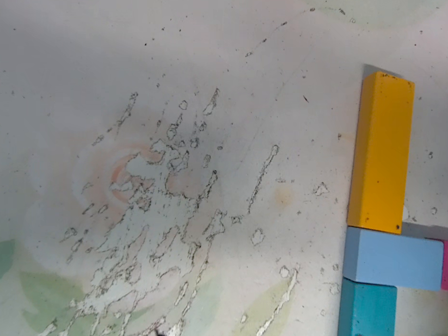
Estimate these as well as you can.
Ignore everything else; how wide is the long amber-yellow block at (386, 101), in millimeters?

Approximately 32mm.

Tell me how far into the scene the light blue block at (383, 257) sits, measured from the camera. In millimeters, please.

Approximately 188mm.

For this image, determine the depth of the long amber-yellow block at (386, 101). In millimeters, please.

Approximately 196mm.

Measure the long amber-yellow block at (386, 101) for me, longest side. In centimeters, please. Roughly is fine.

Approximately 9cm.

